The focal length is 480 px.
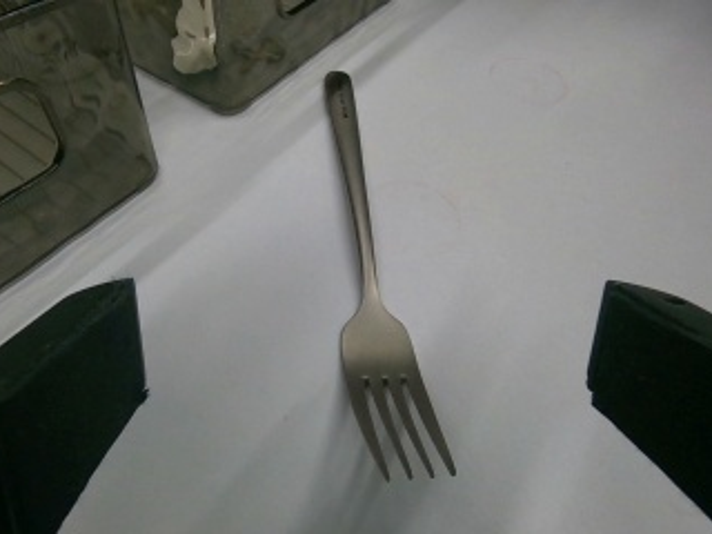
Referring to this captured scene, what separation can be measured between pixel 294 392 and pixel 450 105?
0.16 m

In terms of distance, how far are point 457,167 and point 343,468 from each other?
0.437ft

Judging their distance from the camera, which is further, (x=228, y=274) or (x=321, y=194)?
(x=321, y=194)

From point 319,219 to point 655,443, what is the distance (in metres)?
0.13

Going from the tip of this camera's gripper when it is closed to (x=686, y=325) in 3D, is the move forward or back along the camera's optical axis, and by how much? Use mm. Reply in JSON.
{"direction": "back", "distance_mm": 37}

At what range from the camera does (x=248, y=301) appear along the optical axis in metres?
0.16

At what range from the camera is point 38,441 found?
2.32 inches

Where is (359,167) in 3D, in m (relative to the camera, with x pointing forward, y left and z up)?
(0.199, -0.001, 0.041)

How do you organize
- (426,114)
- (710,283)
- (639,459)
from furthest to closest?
(426,114) → (710,283) → (639,459)

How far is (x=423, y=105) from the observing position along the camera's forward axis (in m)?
0.23

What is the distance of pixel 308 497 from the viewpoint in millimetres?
130

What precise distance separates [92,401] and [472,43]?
26.8cm

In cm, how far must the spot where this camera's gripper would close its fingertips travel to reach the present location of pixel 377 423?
4.9

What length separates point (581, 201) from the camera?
20.9cm

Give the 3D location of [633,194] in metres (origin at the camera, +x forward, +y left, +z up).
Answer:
(0.215, -0.119, 0.031)

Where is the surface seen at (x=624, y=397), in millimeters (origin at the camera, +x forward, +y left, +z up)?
(87, -46, -23)

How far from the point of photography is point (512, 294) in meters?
0.18

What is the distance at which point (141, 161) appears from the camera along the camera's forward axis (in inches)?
6.87

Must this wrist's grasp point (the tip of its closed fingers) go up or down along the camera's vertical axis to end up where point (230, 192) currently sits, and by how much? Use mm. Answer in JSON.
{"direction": "up", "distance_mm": 37}

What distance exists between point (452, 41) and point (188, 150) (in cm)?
16.1

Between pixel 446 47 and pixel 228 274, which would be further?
pixel 446 47

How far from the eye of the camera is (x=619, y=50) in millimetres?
284

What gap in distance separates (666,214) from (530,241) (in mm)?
66

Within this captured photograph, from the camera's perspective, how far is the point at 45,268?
0.16 metres

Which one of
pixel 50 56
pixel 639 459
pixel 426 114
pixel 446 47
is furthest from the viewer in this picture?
pixel 446 47

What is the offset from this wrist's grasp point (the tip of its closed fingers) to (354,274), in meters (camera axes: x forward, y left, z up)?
(0.059, 0.002, 0.005)

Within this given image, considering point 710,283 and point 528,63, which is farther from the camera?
point 528,63
